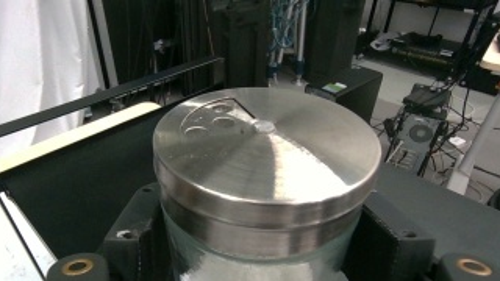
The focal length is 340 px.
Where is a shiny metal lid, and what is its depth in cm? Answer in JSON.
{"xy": [266, 152], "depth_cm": 5.6}
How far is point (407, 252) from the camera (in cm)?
6.7
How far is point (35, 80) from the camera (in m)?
1.495
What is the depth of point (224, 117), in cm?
6.4
